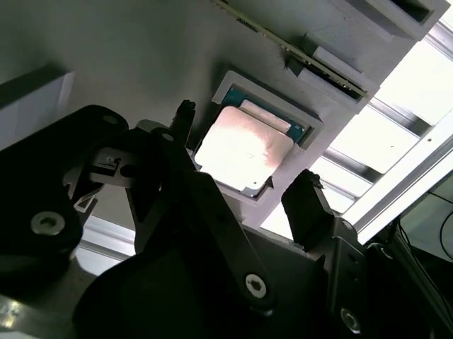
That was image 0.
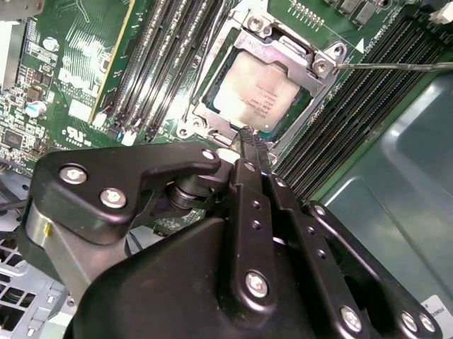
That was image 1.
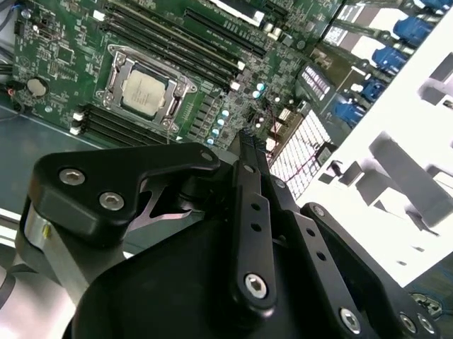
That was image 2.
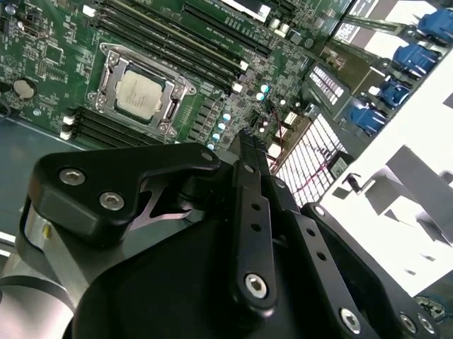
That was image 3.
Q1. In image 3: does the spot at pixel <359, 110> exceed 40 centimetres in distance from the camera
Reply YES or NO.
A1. NO

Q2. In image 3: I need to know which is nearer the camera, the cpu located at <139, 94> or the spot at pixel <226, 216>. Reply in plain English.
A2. The spot at pixel <226, 216> is in front.

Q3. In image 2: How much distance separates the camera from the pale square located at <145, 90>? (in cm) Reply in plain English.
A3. 31.0 centimetres or so.

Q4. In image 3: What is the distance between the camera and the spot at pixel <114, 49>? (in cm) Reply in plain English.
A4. The depth is 27.2 centimetres.

